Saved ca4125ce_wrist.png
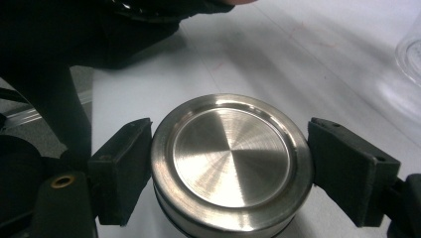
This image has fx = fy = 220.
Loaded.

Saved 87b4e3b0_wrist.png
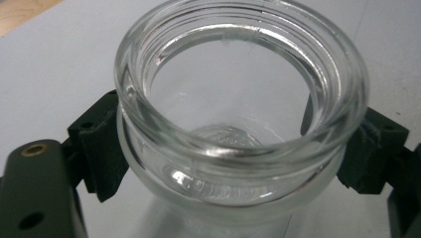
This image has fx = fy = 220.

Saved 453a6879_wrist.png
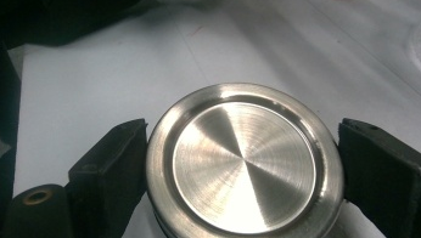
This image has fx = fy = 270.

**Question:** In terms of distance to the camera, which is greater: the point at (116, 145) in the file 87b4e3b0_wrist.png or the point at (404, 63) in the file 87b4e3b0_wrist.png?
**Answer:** the point at (404, 63) in the file 87b4e3b0_wrist.png

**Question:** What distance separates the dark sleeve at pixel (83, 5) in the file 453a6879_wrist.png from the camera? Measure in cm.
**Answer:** around 17.5 cm

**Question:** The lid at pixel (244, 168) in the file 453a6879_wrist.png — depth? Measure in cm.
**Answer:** around 8.1 cm

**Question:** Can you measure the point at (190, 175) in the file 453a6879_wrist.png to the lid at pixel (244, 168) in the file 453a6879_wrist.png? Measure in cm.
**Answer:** around 1.7 cm

